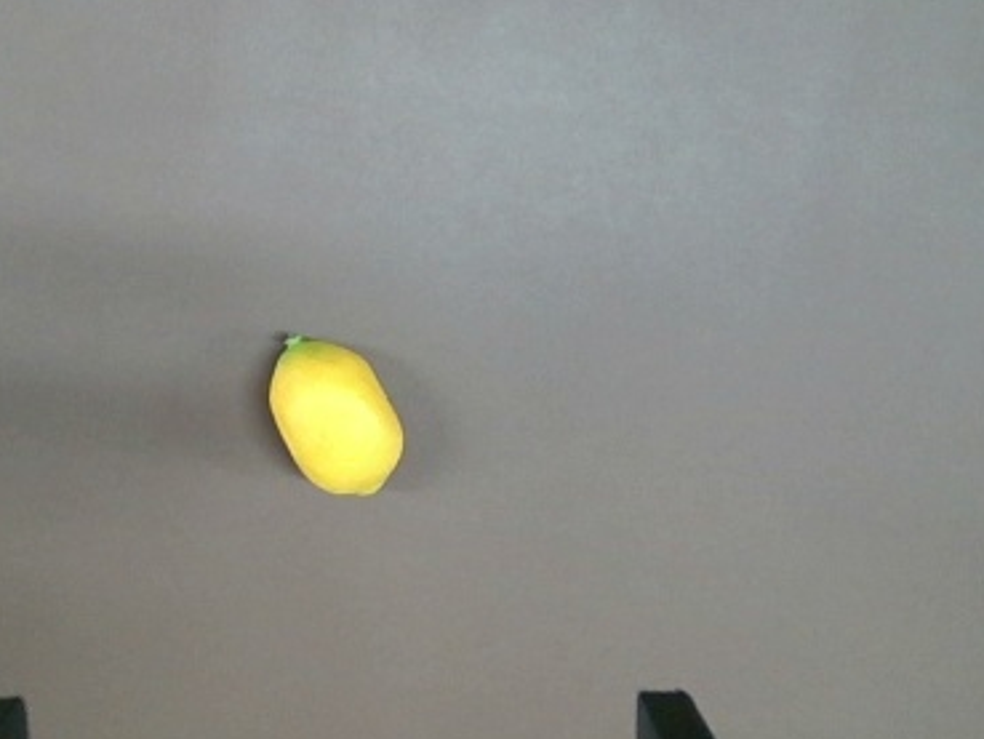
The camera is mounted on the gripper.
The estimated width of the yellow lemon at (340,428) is 2 inches.
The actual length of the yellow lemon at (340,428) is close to 4 inches.
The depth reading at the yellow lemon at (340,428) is 21 inches.
